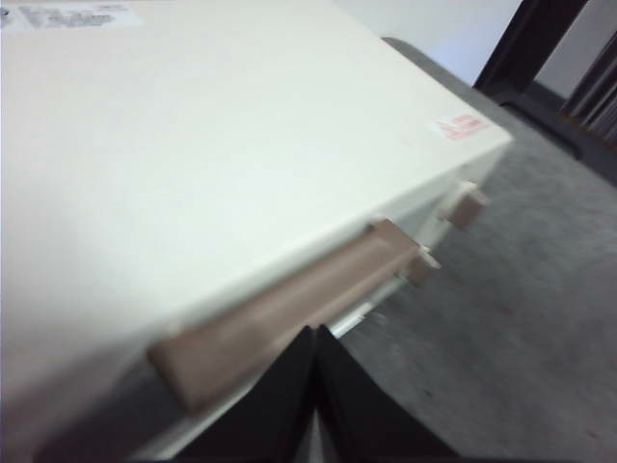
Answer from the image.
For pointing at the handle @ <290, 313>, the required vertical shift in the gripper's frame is down.
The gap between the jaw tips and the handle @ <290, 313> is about 2.1 in.
